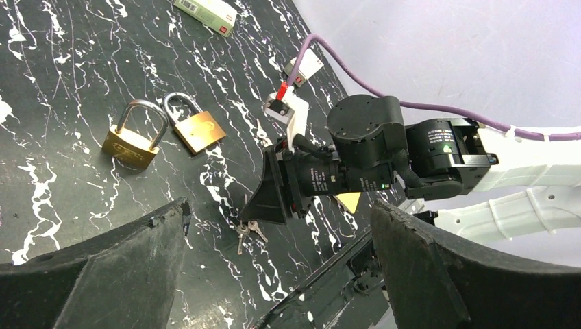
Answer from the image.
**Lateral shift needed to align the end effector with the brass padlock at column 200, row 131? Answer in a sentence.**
The lateral offset of the brass padlock at column 200, row 131 from the gripper fingertips is 0.124 m left.

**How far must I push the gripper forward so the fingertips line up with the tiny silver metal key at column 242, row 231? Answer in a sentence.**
The remaining forward travel before the fingers are even with the tiny silver metal key at column 242, row 231 is 0.123 m.

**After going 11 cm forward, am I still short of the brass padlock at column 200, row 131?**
Yes

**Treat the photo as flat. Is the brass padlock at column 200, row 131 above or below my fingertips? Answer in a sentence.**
The brass padlock at column 200, row 131 appears above the fingertips in the photo.

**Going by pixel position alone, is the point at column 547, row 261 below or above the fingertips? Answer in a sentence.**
In the picture, the point at column 547, row 261 is below the fingertips.

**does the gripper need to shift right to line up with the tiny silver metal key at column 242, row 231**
No

